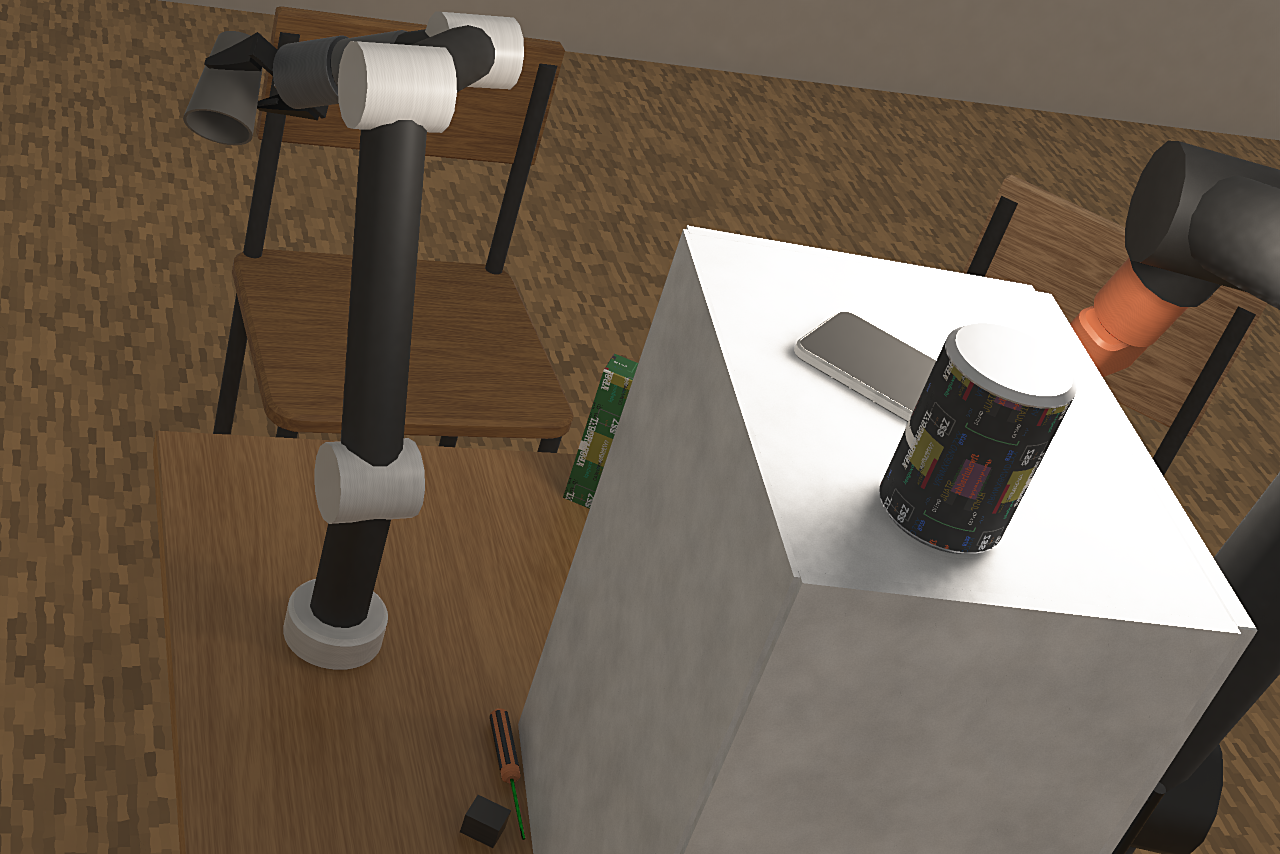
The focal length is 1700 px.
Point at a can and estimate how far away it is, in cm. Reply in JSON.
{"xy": [976, 437], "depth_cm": 89.3}
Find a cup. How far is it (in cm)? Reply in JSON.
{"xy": [225, 99], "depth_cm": 160.6}
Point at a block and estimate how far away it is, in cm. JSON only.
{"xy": [485, 821], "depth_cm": 131.2}
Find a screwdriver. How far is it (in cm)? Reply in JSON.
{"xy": [506, 754], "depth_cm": 138.0}
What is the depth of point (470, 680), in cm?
145.9
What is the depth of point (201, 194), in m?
3.528
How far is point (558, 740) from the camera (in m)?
1.298
